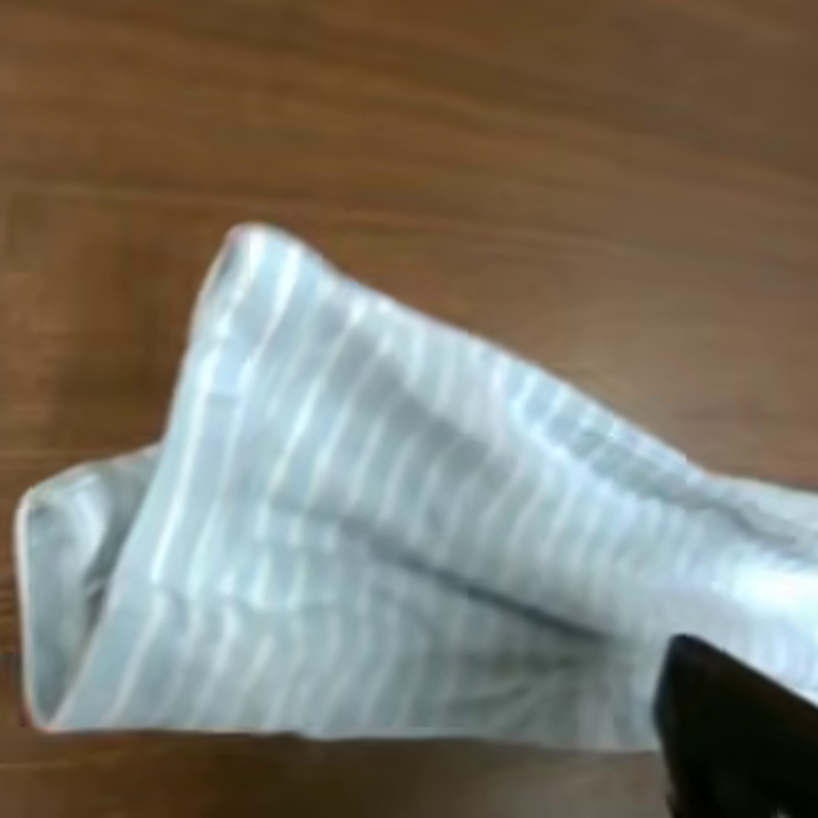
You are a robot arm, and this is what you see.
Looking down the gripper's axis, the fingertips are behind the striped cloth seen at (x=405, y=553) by 96 mm.
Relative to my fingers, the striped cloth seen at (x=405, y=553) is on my right.
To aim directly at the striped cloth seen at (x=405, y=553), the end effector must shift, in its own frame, down.
